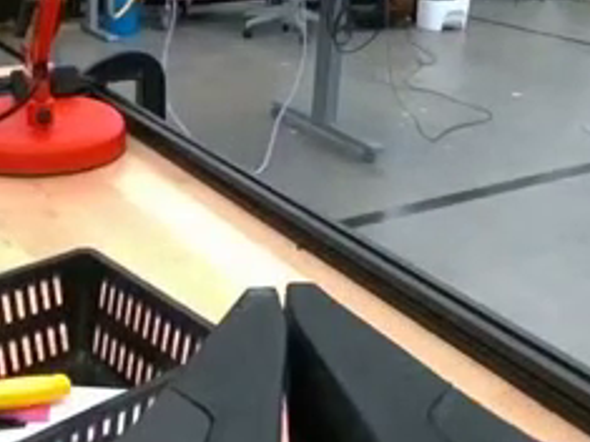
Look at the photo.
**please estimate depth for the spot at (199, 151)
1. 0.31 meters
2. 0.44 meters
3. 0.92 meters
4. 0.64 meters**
4

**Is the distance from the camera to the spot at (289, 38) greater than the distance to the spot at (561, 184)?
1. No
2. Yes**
2

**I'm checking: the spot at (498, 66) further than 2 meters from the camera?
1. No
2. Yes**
2

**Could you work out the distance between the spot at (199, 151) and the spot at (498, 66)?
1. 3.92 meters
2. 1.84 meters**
1

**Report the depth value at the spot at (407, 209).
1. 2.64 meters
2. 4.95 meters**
1

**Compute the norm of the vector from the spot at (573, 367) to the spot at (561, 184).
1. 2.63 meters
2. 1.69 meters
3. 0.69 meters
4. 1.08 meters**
1

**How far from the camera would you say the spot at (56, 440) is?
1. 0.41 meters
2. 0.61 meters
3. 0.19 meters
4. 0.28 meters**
4

